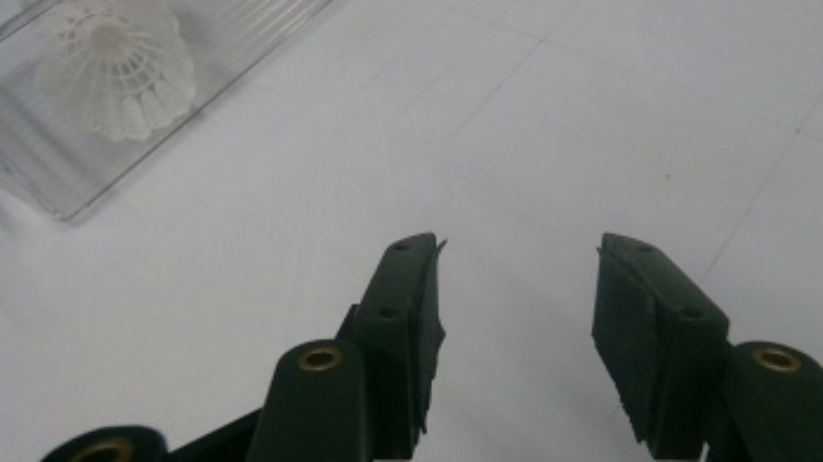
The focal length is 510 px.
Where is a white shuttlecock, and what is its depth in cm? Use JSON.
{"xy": [116, 67], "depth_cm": 28.6}
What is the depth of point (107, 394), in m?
0.194
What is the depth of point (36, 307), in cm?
22.2
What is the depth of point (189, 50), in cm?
29.3
